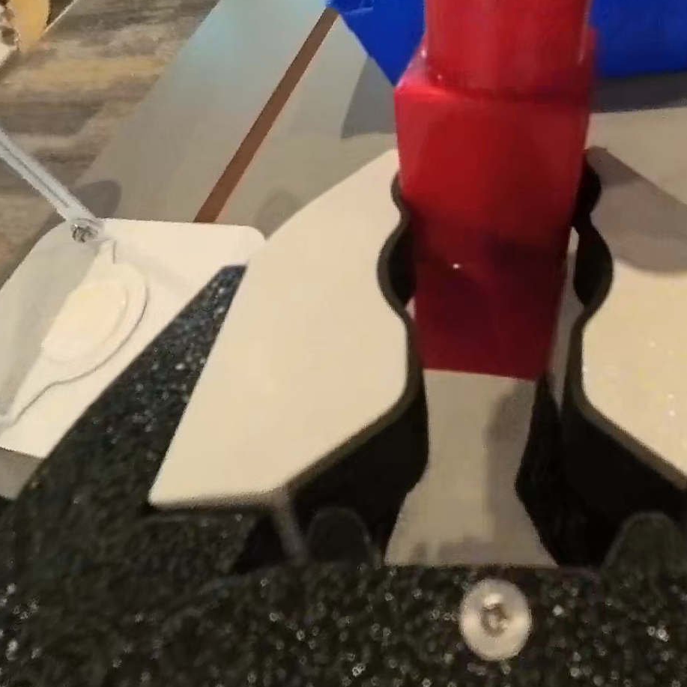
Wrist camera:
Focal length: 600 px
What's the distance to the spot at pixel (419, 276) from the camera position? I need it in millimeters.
Maybe 120 millimeters.
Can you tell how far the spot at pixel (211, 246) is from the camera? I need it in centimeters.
About 45.7 centimeters.
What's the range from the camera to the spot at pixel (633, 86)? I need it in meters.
Close to 0.350 meters.
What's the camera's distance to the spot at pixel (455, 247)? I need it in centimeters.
Estimated at 11.1 centimeters.
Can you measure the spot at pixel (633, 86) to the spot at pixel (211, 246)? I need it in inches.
My estimate is 12.5 inches.
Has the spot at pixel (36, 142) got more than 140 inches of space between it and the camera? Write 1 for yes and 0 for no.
0
